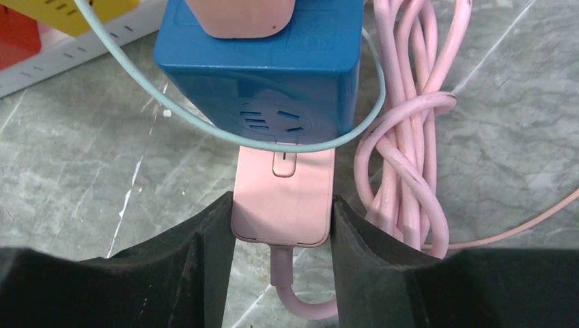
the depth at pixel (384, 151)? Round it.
Maybe 0.14 metres.

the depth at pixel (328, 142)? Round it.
Maybe 0.11 metres.

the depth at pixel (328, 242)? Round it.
Maybe 0.19 metres.

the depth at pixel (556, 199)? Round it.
Maybe 0.16 metres.

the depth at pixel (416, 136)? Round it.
Maybe 0.15 metres.

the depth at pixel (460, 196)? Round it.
Maybe 0.18 metres.

